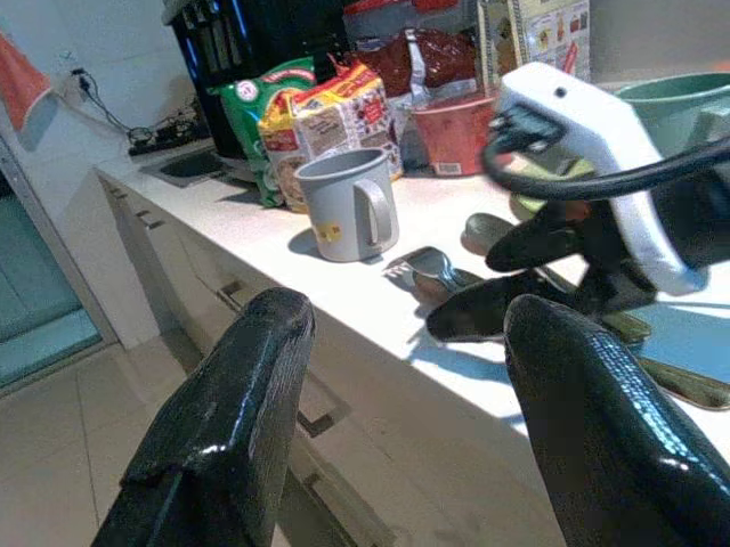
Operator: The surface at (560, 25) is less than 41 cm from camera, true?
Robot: No
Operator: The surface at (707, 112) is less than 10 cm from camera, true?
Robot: No
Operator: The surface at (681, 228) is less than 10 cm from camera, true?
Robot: No
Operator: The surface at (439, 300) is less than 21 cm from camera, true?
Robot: No
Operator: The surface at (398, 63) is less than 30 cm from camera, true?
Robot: No
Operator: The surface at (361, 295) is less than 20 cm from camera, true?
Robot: No
